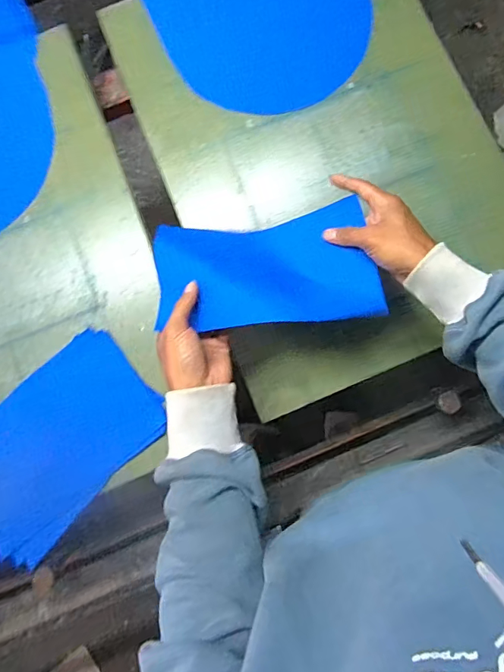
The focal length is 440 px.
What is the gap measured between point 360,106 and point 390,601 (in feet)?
1.809

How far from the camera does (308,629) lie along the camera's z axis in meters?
0.312

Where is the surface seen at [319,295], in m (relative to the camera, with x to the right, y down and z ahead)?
(0.072, -0.046, 0.467)

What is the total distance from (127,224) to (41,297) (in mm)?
151

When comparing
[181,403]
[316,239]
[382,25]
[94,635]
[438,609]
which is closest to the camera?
[438,609]

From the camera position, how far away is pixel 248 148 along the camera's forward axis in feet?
1.925

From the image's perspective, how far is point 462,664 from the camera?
0.229 metres

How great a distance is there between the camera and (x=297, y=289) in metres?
0.474

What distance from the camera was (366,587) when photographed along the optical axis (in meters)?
0.323

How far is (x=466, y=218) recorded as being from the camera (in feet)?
1.881

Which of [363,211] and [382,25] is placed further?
[382,25]

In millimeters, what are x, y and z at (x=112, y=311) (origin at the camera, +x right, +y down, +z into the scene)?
(-190, -37, 607)

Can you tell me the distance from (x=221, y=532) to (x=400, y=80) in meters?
0.589

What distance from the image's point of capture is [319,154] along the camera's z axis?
57.2 cm

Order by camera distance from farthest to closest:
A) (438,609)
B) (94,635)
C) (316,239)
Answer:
(94,635), (316,239), (438,609)

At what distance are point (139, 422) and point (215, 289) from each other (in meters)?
0.228

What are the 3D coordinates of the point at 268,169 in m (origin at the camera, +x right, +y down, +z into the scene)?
(0.022, -0.231, 0.580)

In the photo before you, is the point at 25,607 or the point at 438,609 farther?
the point at 25,607

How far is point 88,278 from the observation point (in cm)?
61.0

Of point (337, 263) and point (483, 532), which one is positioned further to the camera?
point (337, 263)

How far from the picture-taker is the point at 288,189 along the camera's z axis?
1.894 feet

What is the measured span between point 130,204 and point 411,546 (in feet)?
1.703

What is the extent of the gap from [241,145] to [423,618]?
54.2 centimetres
